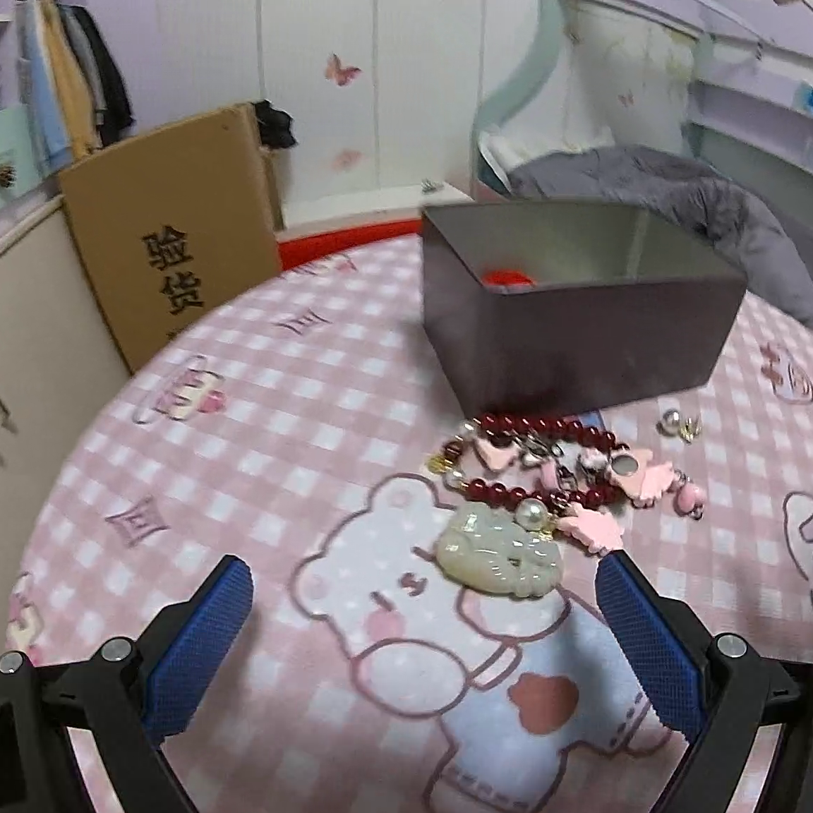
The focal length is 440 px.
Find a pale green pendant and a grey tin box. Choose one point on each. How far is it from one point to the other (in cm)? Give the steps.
Pale green pendant: pixel (497, 558), depth: about 13.7 cm
Grey tin box: pixel (584, 339), depth: about 15.6 cm
Difference across the image: about 8.5 cm
Depth difference = 15.6 - 13.7 = 1.9 cm
Total distance = sqrt(difference across the image^2 + depth difference^2) = sqrt(8.5^2 + 1.9^2) = 8.7 cm
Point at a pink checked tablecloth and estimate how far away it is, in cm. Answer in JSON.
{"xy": [295, 452], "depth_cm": 17.7}
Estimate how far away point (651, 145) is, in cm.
152.8
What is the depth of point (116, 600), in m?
0.127
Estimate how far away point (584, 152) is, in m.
1.289
